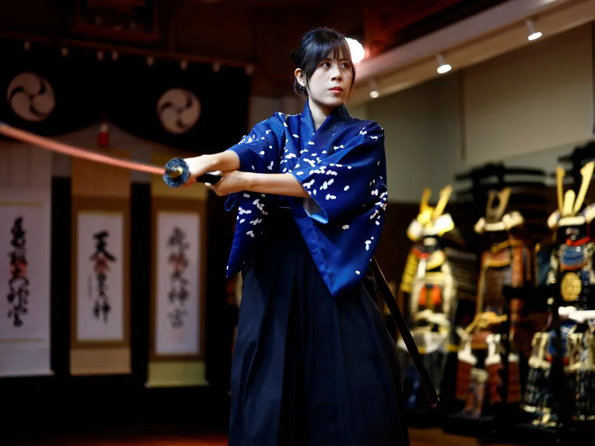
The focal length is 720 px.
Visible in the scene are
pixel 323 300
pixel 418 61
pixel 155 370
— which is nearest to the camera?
pixel 323 300

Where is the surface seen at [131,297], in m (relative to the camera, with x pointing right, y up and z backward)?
(-1.35, -0.61, -5.89)

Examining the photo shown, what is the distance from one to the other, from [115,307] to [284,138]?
14.4ft

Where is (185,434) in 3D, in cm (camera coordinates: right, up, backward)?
(-76, -143, -490)

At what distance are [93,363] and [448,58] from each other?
11.5ft

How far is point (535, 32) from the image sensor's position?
3885 mm

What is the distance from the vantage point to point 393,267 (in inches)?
258

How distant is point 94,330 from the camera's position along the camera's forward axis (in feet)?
18.7

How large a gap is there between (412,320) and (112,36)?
3.21 metres

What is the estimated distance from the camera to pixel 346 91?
1714 millimetres

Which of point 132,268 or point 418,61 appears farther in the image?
point 132,268

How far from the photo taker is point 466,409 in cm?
497

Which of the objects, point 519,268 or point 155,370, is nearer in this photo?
point 519,268

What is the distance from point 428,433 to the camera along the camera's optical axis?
4977 millimetres

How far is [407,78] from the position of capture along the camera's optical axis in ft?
16.6

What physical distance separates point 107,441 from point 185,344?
1.41m

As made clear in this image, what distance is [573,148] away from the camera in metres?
5.52

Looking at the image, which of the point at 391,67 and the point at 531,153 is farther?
the point at 531,153

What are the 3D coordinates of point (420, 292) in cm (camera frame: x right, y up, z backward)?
(91, -51, -538)

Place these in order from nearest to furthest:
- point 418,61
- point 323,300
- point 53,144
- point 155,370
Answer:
1. point 53,144
2. point 323,300
3. point 418,61
4. point 155,370

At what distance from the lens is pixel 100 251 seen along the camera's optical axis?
18.9 feet

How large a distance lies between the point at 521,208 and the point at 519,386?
129cm

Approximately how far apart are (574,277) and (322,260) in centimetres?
330
